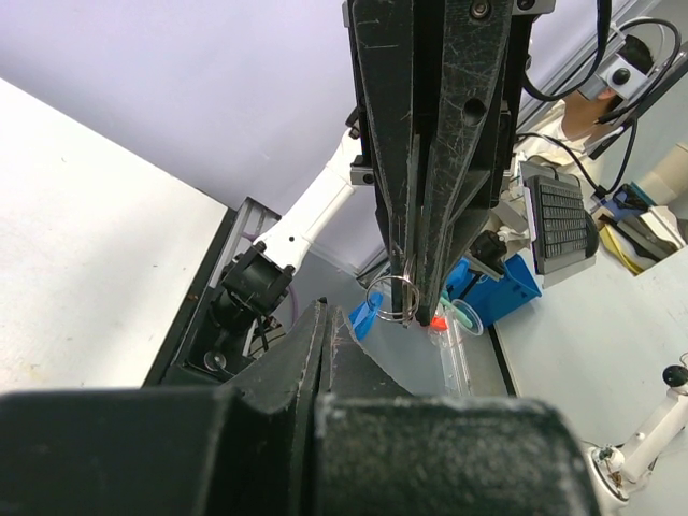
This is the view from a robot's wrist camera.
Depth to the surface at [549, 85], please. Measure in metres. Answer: Seen from the camera, the surface at [549, 85] lies at a depth of 0.649 m.
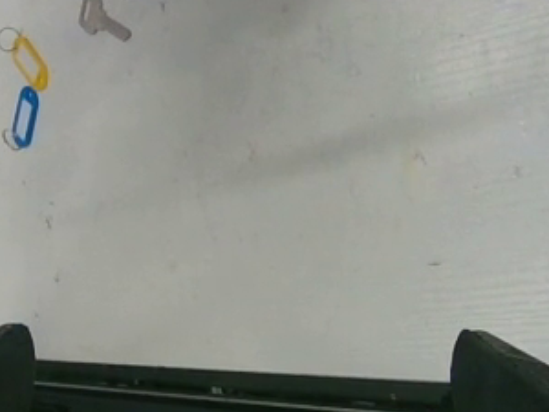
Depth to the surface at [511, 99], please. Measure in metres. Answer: Seen from the camera, the surface at [511, 99] lies at a depth of 0.300 m.
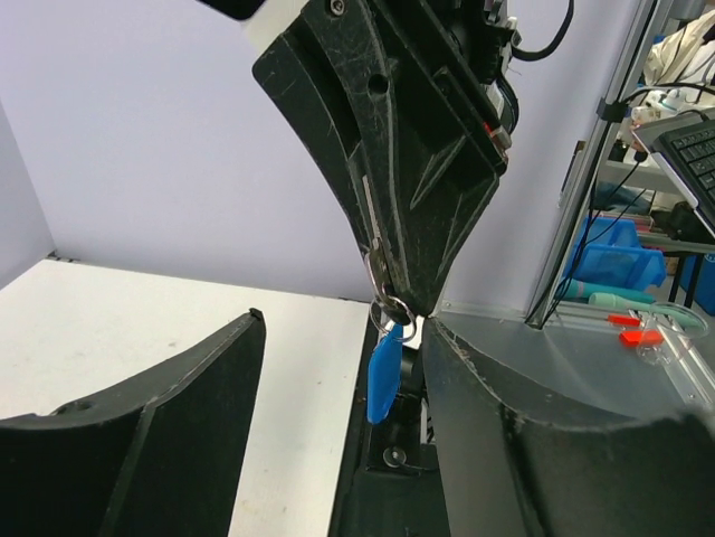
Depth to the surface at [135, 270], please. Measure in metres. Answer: Seen from the camera, the surface at [135, 270] lies at a depth of 0.963 m.
